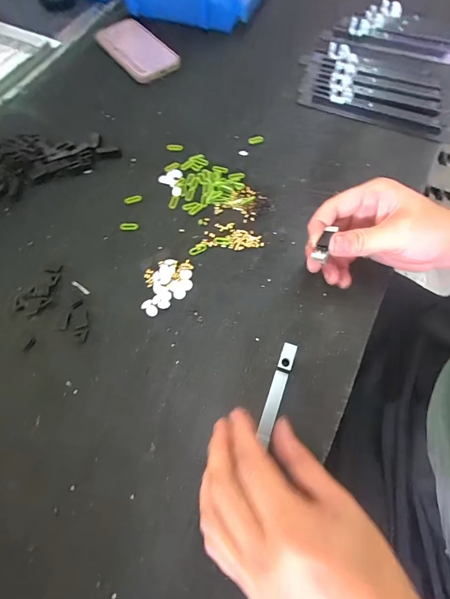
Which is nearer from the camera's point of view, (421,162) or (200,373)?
(200,373)

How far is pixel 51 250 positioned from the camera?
0.357 meters

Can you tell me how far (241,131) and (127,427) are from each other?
15.42 inches

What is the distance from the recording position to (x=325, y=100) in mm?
423

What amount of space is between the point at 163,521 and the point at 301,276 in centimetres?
25.7

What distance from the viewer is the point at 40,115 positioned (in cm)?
45.0

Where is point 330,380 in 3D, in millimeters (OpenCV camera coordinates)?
(98, 76, 284)

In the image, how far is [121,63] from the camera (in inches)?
19.16

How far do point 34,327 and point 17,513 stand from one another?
16.6 cm

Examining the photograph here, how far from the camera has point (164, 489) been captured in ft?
0.836

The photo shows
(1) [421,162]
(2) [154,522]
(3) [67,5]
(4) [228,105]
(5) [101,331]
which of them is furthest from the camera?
(3) [67,5]

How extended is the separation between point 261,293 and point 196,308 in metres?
0.071

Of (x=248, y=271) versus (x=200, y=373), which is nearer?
(x=200, y=373)

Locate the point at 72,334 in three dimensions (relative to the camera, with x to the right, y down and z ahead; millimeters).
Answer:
(-158, 36, 315)

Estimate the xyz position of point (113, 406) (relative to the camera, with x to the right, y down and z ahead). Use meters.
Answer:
(-0.105, 0.100, 0.286)

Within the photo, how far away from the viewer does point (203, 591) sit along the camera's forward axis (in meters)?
0.228

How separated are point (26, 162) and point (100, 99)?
14.6 centimetres

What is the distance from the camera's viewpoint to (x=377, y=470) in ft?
1.186

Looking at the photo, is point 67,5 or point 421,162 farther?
point 67,5

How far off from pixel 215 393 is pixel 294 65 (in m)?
0.508

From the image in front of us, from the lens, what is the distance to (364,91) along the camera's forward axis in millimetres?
419

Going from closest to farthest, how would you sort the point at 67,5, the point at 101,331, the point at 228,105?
the point at 101,331
the point at 228,105
the point at 67,5

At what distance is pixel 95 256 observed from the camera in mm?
353
